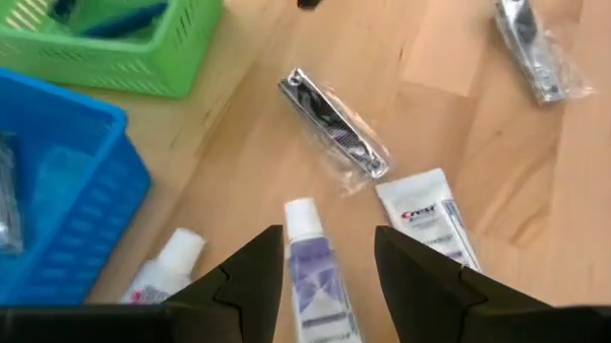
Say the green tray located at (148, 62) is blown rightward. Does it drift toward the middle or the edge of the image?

the middle

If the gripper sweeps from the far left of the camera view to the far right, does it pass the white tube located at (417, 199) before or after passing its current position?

after

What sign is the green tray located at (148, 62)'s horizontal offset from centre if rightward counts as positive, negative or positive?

negative

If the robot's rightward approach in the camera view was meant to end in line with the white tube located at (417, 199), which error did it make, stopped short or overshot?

stopped short

